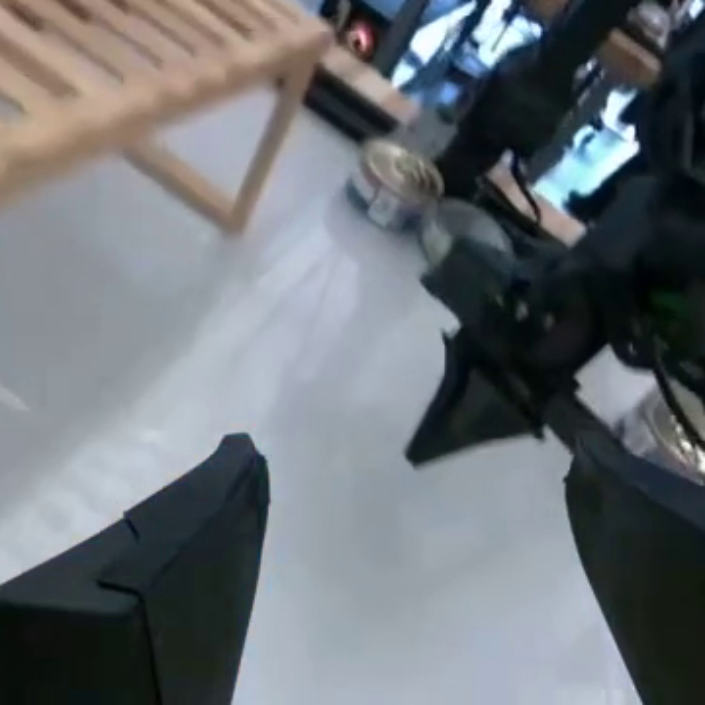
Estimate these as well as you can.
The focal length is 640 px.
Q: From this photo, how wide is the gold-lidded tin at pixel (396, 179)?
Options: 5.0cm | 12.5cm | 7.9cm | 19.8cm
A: 7.9cm
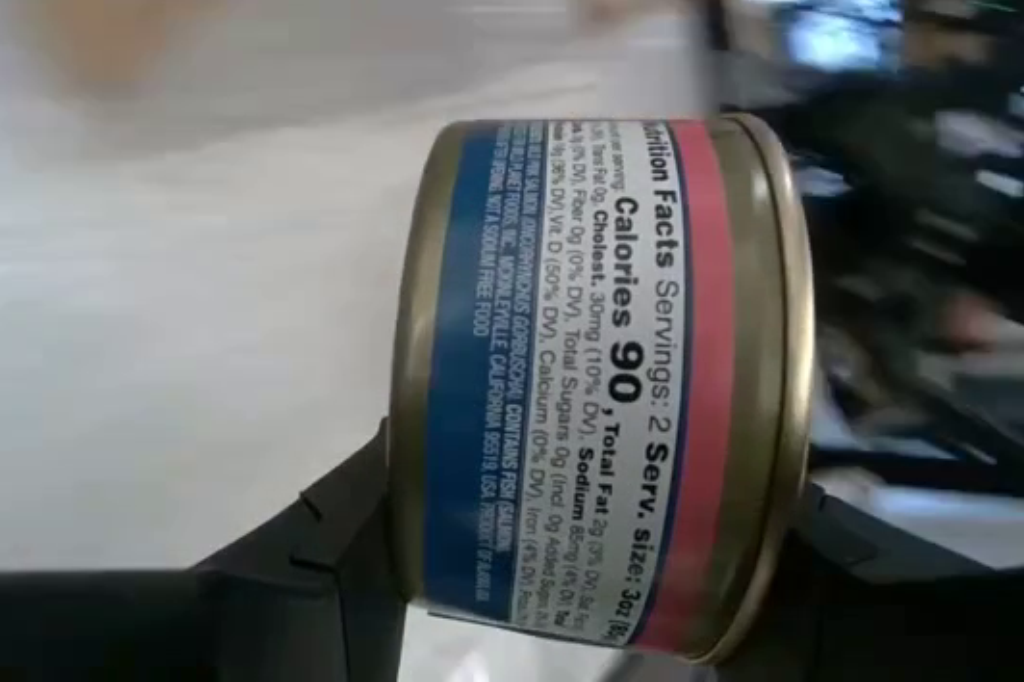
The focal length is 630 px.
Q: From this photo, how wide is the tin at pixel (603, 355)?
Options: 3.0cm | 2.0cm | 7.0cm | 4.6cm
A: 4.6cm
